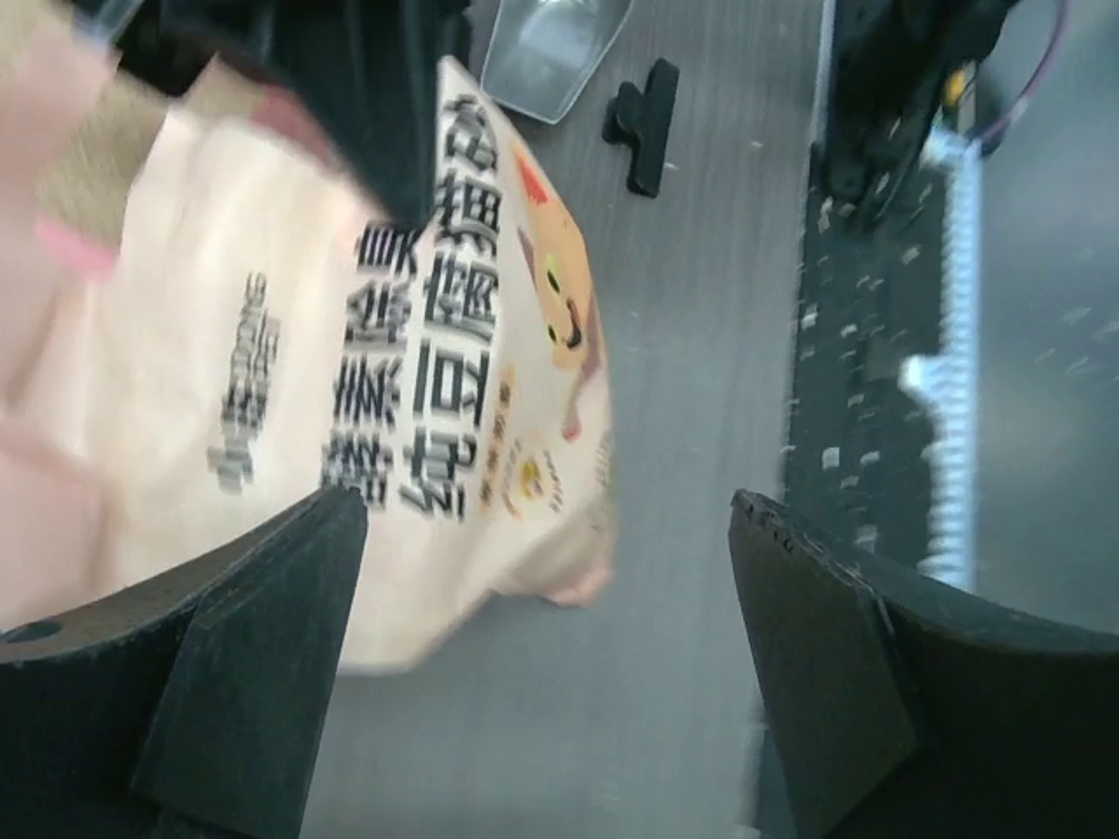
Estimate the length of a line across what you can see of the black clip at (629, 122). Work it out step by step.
True size: about 4.3 cm
Edge pixels: (606, 119), (668, 129)
Size in the image = sqrt((668 - 606)^2 + (129 - 119)^2) = 63 px
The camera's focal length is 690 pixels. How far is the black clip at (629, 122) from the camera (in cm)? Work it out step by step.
Distance = focal length * true size / size in the image = 690 * 4.3 / 63 = 47.1 cm
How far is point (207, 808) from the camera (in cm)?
8.4
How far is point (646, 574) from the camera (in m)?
0.408
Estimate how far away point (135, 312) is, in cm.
20.6
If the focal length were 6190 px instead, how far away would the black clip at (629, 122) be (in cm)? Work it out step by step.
Distance = focal length * true size / size in the image = 6190 * 4.3 / 63 = 422.5 cm
